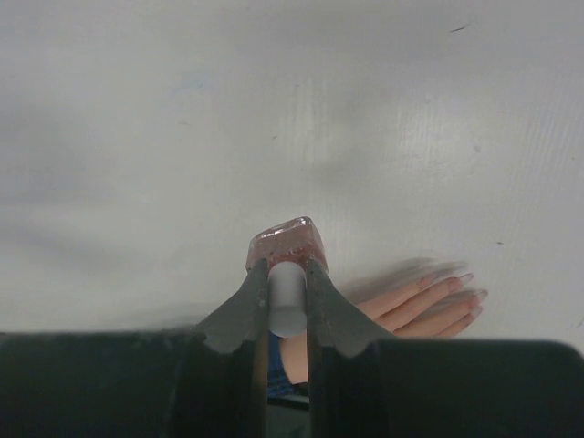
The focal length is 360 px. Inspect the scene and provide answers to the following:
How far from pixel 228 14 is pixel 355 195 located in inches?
7.11

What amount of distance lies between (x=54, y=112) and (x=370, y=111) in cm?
29.5

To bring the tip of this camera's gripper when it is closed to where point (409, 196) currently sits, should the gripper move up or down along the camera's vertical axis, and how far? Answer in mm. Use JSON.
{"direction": "up", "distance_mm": 41}

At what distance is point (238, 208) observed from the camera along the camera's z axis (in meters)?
0.335

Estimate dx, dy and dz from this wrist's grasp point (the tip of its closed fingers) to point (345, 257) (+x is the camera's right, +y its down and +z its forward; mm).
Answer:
(50, 14, 183)

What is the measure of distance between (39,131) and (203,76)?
0.182 meters

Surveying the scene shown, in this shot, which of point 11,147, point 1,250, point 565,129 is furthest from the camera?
point 1,250

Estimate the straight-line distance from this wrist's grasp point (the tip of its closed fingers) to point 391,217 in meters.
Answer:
0.186

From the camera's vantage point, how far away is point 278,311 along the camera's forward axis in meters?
0.127

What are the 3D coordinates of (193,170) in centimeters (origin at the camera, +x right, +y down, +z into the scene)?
(-9.2, -5.0, 33.1)

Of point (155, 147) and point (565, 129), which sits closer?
point (565, 129)

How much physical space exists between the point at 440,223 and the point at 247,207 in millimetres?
172

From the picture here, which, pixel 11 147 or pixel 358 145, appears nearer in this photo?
pixel 358 145

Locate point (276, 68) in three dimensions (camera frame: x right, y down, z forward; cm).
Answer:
(-1.3, -12.6, 28.9)

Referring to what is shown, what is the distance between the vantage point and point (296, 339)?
1.084ft

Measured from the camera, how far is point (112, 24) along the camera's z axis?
0.987 ft

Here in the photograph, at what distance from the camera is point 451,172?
0.291 m

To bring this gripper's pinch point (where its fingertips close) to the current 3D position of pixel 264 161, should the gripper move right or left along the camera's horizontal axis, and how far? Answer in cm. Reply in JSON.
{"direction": "left", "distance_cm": 2.4}

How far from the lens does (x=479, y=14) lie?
0.831 ft

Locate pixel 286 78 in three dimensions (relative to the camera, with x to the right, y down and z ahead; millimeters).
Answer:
(-6, -119, 291)

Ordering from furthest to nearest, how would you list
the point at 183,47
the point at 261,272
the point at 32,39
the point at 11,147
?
1. the point at 11,147
2. the point at 32,39
3. the point at 183,47
4. the point at 261,272

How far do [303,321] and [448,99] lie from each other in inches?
9.00

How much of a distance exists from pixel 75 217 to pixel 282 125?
243 millimetres

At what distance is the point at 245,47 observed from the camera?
0.946 feet

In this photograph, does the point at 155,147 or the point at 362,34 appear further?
the point at 155,147

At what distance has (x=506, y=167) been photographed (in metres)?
0.282

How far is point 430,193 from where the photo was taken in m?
0.300
